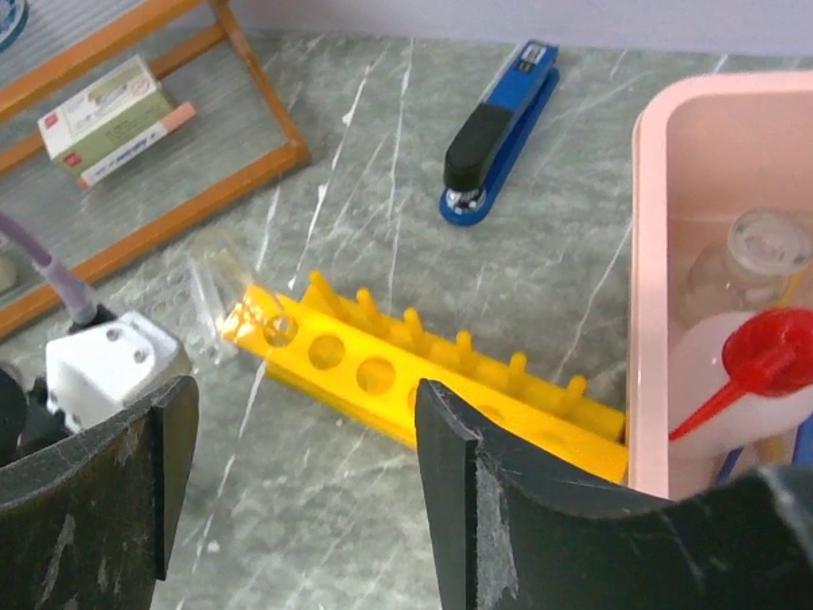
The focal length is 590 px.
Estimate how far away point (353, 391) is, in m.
0.321
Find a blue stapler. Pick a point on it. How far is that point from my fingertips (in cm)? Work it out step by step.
Where the fingertips would meet: at (305, 394), depth ~ 14.9 cm
Blue stapler: at (486, 147), depth ~ 38.9 cm
Ahead = object depth - fingertip depth = 38.9 - 14.9 = 24.0 cm
Right of the fingertips ~ 11.2 cm
Down from the fingertips ~ -13.4 cm
Straight-line distance = sqrt(ahead**2 + right**2 + down**2) = sqrt(24.0**2 + 11.2**2 + (-13.4)**2) = 29.7 cm
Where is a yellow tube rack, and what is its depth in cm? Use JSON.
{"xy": [351, 356], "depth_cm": 32.8}
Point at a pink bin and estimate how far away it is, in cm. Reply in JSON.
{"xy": [747, 140], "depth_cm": 29.2}
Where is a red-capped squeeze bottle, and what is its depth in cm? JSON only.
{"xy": [751, 362], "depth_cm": 23.2}
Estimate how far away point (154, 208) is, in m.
0.507
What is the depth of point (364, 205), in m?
0.466
